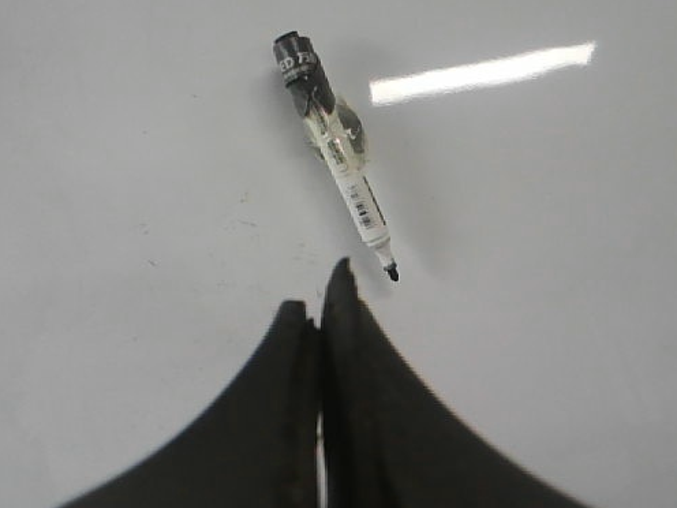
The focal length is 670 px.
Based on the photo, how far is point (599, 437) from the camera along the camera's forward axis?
1.257 ft

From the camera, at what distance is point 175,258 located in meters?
0.365

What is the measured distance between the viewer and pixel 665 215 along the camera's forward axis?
36.1 cm

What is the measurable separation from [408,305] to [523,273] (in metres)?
0.064

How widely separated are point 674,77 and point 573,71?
5.2cm

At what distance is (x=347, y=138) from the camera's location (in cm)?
33.2

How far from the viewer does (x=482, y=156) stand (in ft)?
1.165

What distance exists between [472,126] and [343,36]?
0.083m

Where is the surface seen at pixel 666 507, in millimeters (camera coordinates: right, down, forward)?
(181, 139, 391)

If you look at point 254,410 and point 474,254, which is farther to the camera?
point 474,254

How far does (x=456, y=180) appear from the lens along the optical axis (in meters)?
0.358

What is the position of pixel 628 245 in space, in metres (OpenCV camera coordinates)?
(0.155, -0.005, 0.364)

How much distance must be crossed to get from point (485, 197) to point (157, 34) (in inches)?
7.63

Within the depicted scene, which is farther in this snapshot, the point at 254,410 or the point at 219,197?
the point at 219,197

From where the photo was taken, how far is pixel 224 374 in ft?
1.237

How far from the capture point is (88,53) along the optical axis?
0.344 meters

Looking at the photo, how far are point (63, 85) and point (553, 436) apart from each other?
1.069ft

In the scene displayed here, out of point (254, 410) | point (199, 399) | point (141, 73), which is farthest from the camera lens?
point (199, 399)

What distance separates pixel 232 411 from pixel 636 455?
1.183ft

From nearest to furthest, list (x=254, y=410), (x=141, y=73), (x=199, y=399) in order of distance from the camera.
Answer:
(x=254, y=410) → (x=141, y=73) → (x=199, y=399)

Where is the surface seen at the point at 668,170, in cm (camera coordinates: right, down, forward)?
(17.4, -4.5, 35.6)

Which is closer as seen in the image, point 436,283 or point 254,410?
point 254,410

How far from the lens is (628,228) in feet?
1.188
